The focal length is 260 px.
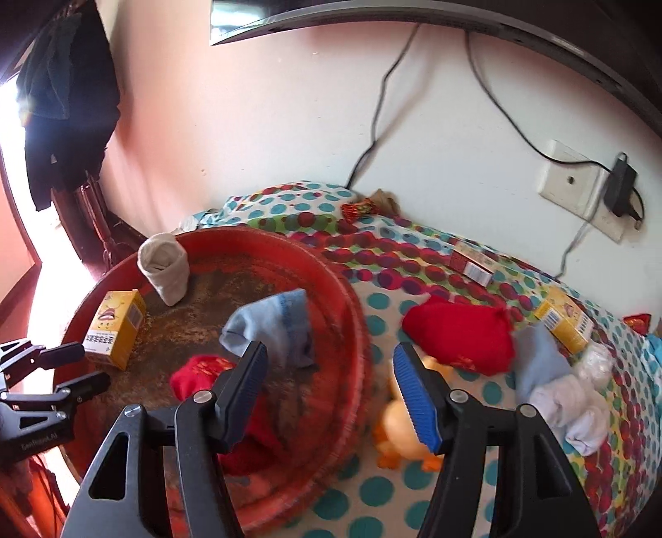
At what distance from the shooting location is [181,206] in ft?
2.544

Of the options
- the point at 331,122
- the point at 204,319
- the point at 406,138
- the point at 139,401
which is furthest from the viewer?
the point at 331,122

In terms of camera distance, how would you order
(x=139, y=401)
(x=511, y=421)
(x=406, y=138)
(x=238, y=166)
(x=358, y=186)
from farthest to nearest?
(x=238, y=166)
(x=358, y=186)
(x=406, y=138)
(x=139, y=401)
(x=511, y=421)

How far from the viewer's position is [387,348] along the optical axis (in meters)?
0.222

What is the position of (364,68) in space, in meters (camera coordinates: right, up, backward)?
(0.050, 0.310, -0.272)

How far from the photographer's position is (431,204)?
1.177 feet

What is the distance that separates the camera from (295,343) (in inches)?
7.29

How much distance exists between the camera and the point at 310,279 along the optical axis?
0.876 ft

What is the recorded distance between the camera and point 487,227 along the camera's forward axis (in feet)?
1.073

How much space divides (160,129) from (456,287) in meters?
0.922

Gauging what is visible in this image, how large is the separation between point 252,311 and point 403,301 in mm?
156

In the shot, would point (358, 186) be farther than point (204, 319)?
Yes

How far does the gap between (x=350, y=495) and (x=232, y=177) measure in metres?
0.636

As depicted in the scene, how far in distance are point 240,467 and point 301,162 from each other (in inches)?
18.18

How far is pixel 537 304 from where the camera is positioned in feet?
0.845

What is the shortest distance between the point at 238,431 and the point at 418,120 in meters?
0.383

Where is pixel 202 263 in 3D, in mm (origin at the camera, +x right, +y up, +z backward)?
(-164, 23, -299)

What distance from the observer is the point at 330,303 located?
0.244 m

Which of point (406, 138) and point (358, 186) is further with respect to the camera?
point (358, 186)

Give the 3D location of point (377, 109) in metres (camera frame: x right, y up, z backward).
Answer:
(0.067, 0.242, -0.294)

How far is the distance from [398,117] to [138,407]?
40.1 centimetres

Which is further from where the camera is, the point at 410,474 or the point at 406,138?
the point at 406,138

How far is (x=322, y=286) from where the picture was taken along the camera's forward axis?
0.829 ft
